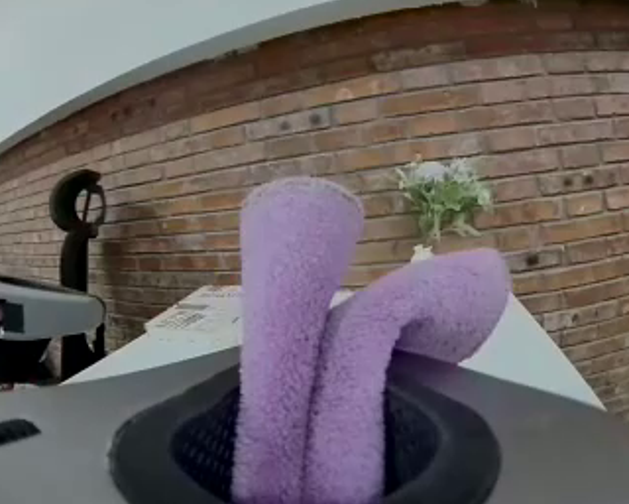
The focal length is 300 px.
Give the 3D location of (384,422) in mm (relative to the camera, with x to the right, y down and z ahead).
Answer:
(18, 45, 74)

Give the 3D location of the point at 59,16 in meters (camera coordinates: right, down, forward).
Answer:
(-0.920, -0.781, 0.638)

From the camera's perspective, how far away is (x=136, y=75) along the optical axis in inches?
27.08

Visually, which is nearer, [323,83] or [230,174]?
[323,83]

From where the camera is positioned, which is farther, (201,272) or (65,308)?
(201,272)

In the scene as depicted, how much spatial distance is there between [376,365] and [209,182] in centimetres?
84.0

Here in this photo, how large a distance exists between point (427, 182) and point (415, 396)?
557mm

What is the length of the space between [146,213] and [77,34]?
659mm

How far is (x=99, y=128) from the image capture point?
892 millimetres

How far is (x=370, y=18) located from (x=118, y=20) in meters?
0.731

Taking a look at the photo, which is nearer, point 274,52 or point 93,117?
point 274,52

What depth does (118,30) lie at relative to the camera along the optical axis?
0.612 m

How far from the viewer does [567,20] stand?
1.537 feet

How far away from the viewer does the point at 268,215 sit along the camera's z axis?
9.3 cm

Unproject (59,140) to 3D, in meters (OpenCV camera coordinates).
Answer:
(-1.091, -0.425, 0.966)

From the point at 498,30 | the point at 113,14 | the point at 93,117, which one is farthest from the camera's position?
the point at 93,117

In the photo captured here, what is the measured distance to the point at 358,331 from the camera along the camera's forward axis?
0.250ft

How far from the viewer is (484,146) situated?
0.615 metres

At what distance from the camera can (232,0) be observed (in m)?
0.527

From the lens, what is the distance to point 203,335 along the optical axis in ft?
1.921

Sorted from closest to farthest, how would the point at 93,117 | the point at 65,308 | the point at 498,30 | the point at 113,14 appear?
1. the point at 65,308
2. the point at 498,30
3. the point at 113,14
4. the point at 93,117

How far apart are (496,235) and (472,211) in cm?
8.5
